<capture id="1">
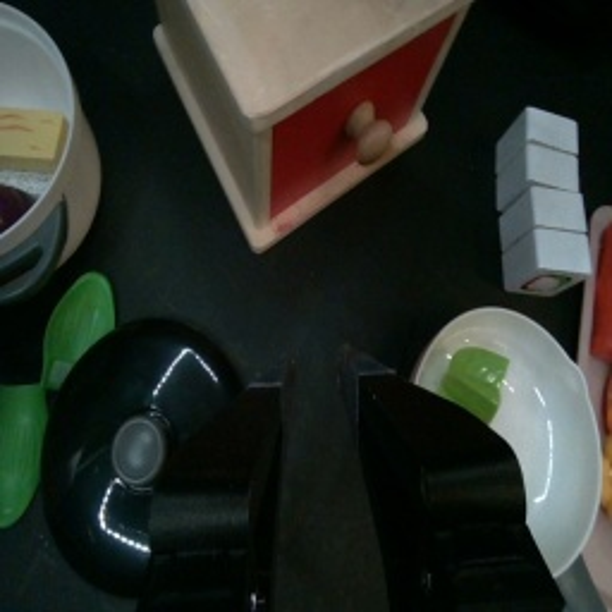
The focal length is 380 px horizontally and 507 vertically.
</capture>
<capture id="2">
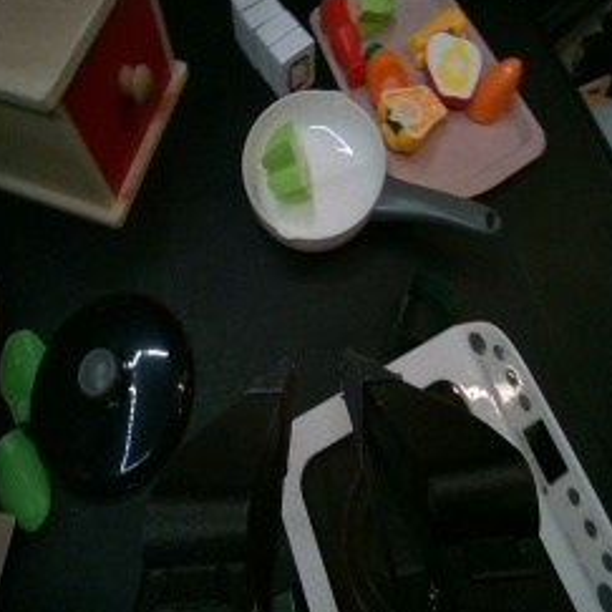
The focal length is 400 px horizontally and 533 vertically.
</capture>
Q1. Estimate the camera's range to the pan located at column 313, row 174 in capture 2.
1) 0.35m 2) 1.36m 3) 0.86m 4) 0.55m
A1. 1

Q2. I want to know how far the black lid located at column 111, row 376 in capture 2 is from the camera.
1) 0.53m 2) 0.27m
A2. 2

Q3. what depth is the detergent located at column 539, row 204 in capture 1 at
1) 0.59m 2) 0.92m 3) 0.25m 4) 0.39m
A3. 3

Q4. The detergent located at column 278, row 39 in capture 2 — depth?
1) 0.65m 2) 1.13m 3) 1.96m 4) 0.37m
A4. 4

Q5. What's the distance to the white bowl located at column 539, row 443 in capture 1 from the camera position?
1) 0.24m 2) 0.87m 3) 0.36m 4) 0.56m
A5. 1

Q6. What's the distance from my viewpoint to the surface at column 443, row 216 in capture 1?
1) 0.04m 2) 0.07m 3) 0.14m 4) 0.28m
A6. 4

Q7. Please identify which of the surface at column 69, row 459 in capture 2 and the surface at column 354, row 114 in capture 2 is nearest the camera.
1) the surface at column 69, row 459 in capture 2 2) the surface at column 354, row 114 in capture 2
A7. 1

